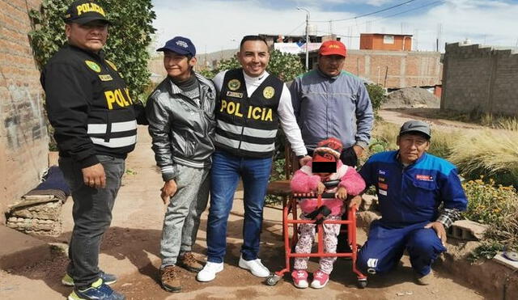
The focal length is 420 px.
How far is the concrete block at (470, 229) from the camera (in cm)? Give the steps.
Endpoints: (449, 227), (483, 234)
True size ~ 30.9 cm
Size in the image = sqrt((483 - 449)**2 + (234 - 227)**2) = 35 px
Depth = focal length * true size / size in the image = 420 * 30.9 / 35 = 370.8 cm
